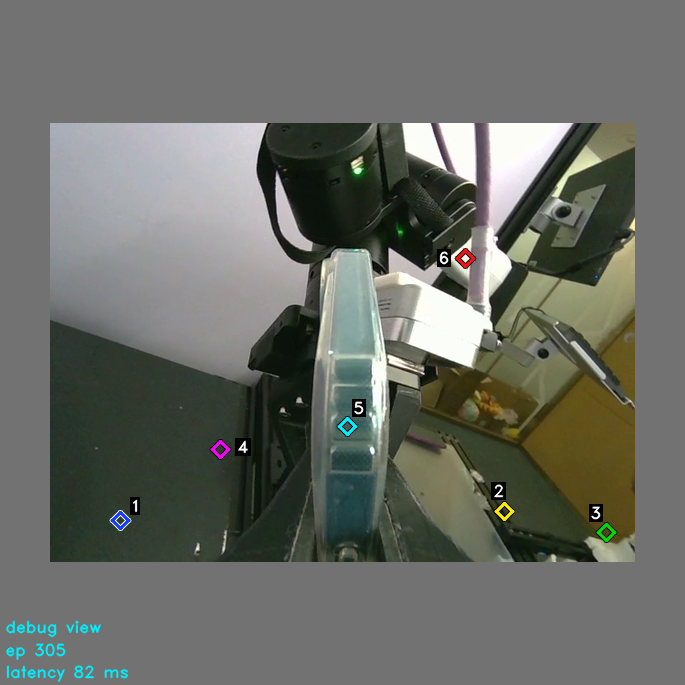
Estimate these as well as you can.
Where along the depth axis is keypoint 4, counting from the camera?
It's 53.0 cm away.

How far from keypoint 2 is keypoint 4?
About 65.0 cm, straight-line.

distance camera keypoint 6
I'd say 33.8 cm.

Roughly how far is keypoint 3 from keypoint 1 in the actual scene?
Somewhere around 358.9 cm.

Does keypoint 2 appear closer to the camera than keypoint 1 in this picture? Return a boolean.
false

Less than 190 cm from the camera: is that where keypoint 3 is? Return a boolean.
false

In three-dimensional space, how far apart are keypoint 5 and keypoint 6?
About 31.8 cm apart.

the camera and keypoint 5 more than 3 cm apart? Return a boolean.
true

